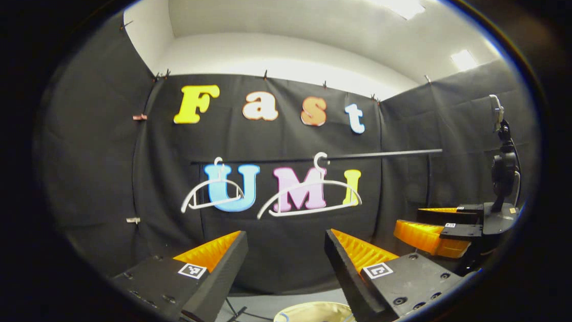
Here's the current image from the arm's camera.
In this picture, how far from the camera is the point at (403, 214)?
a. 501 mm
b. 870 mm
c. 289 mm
b
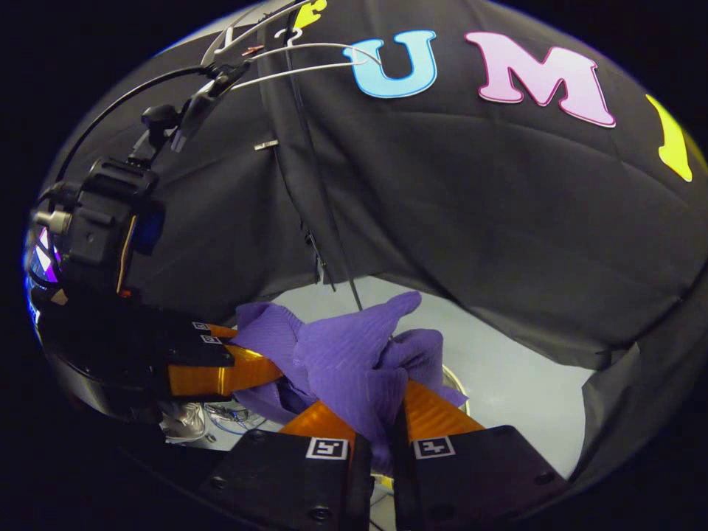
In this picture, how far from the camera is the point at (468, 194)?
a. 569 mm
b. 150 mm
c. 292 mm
a
